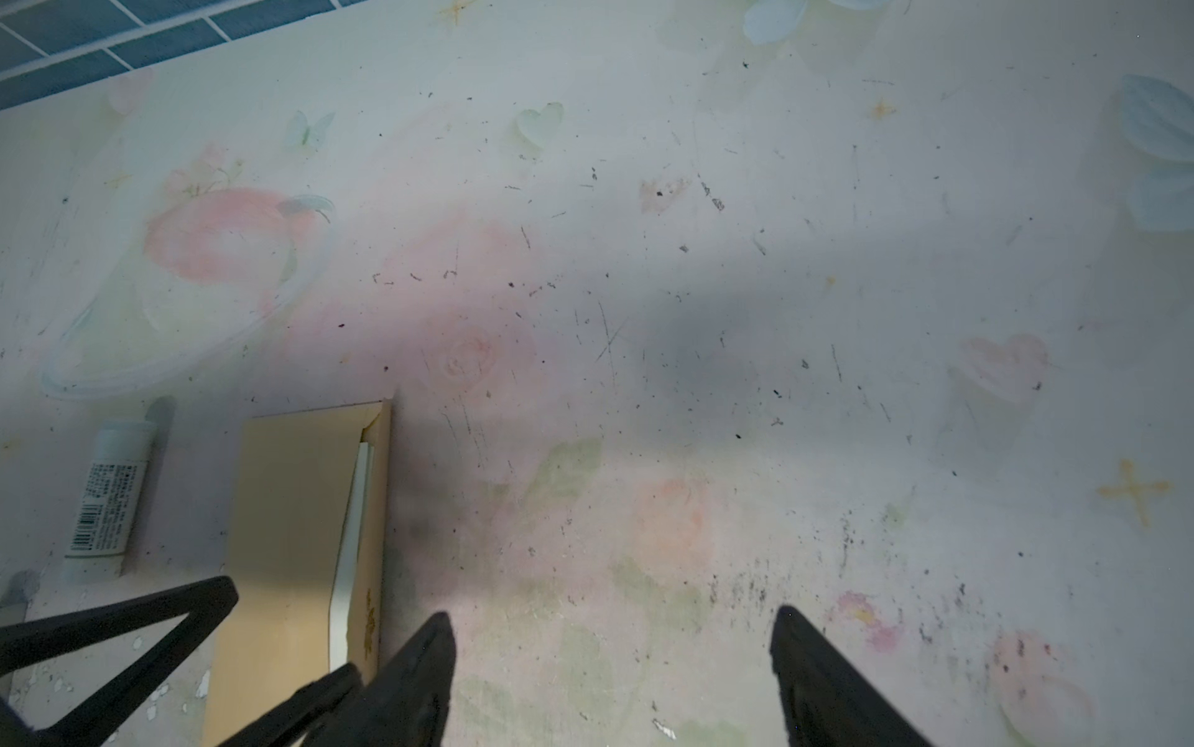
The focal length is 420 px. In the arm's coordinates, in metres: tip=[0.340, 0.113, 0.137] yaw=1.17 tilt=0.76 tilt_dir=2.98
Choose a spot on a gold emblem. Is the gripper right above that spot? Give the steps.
Gold emblem: pixel (370, 621)
Going straight down, the gripper lands at: (658, 566)
Offset right in the image: about -0.160 m
Offset up in the image: about -0.030 m
Image right, in the arm's axes = (cos(yaw), sin(yaw)) = (cos(1.17), sin(1.17)) = (0.390, 0.921)
Image up, in the arm's axes = (-sin(yaw), cos(yaw)) = (-0.921, 0.390)
Move = offset right * image right + offset up * image up = -0.160 * (0.390, 0.921) + (-0.030) * (-0.921, 0.390) = (-0.035, -0.159) m
Target = tip + move = (0.340, 0.113) + (-0.035, -0.159) = (0.305, -0.046) m
Distance to move = sqrt((-0.035)^2 + (-0.159)^2) = 0.163 m
Lined up (within 0.02 m)? 0.163 >= 0.02, so no
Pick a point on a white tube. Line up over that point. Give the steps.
White tube: pixel (110, 499)
Going straight down, the gripper lands at: (658, 566)
Offset right in the image: about -0.346 m
Offset up in the image: about 0.034 m
Image right, in the arm's axes = (cos(yaw), sin(yaw)) = (cos(1.17), sin(1.17)) = (0.390, 0.921)
Image up, in the arm's axes = (-sin(yaw), cos(yaw)) = (-0.921, 0.390)
Move = offset right * image right + offset up * image up = -0.346 * (0.390, 0.921) + 0.034 * (-0.921, 0.390) = (-0.166, -0.305) m
Target = tip + move = (0.340, 0.113) + (-0.166, -0.305) = (0.174, -0.192) m
Distance to move = sqrt((-0.166)^2 + (-0.305)^2) = 0.347 m
Already lined up (within 0.02 m)? 0.347 >= 0.02, so no
